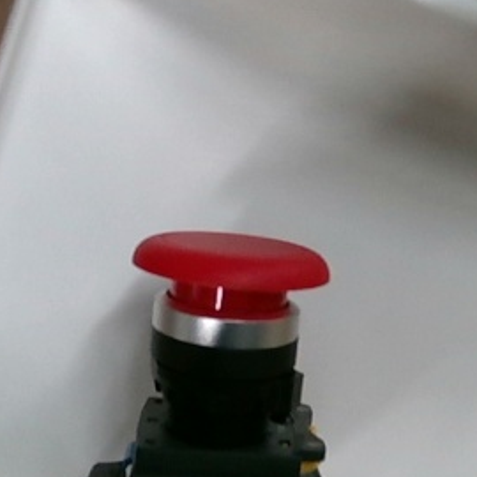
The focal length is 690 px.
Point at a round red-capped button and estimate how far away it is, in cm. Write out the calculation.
Pixel: (234, 276)
Endpoints: (143, 268), (324, 282)
Size in the image = √((324 − 143)² + (282 − 268)²) = 182 px
Real size ≈ 3.5 cm
Distance from the camera = focal length × real size / size in the image = 690 × 3.5 / 182 = 13.3 cm
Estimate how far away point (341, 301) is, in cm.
18.9
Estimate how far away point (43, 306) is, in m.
0.174
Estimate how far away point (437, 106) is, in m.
0.185
